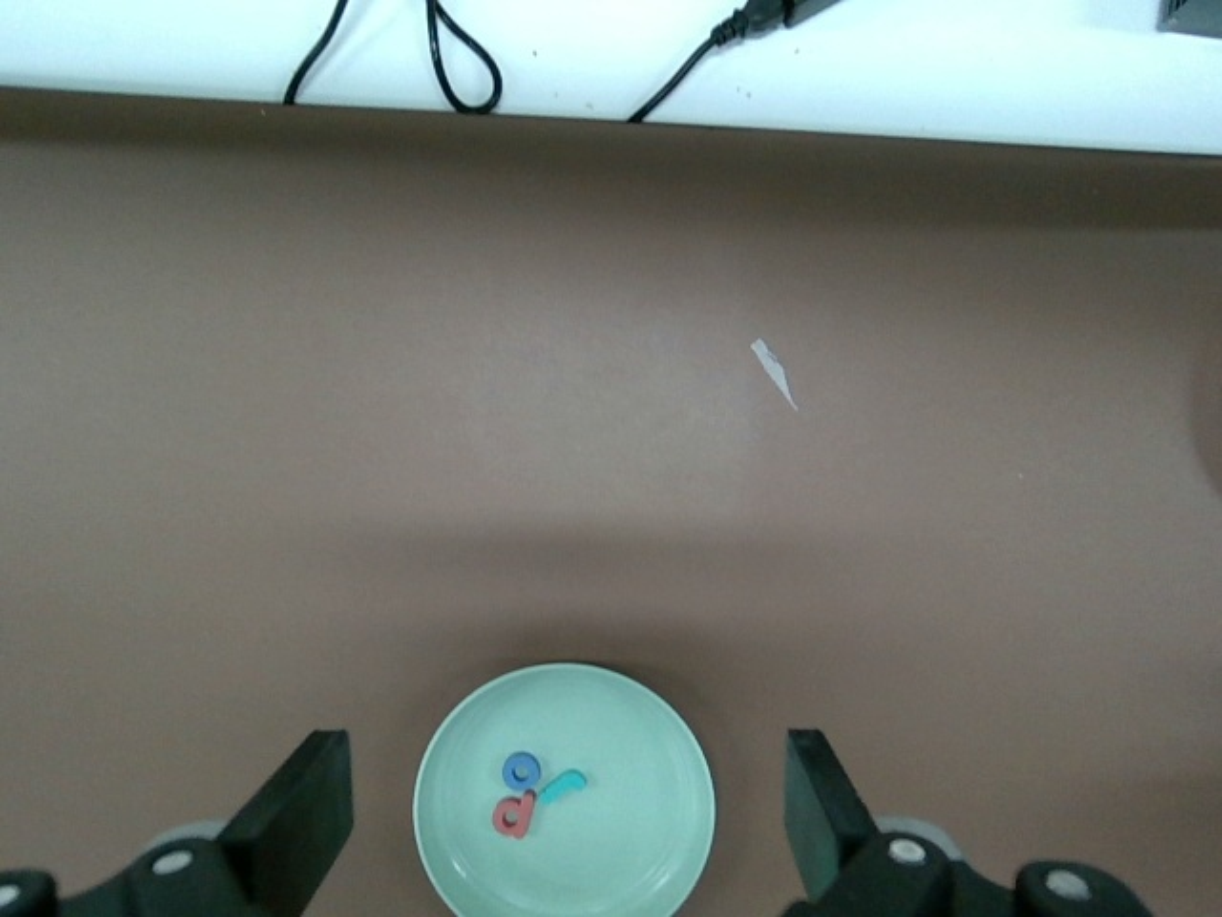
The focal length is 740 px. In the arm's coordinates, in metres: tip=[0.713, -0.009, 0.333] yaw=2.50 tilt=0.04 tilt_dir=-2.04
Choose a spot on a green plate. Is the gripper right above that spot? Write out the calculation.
Green plate: at (621, 845)
Where the gripper would land: (606, 534)
Offset right in the image ≈ 0.007 m
Offset up in the image ≈ -0.211 m
Image right, in the arm's axes = (cos(yaw), sin(yaw)) = (cos(2.50), sin(2.50)) = (-0.801, 0.598)
Image up, in the arm's axes = (-sin(yaw), cos(yaw)) = (-0.598, -0.801)
Move = offset right × image right + offset up × image up = 0.007 × (-0.801, 0.598) + (-0.211) × (-0.598, -0.801) = (0.121, 0.173) m
Target = tip + move = (0.713, -0.009) + (0.121, 0.173) = (0.834, 0.164) m
Length of the move = √(0.121² + 0.173²) = 0.211 m
Lined up (within 0.02 m)? 0.211 ≥ 0.02, so no
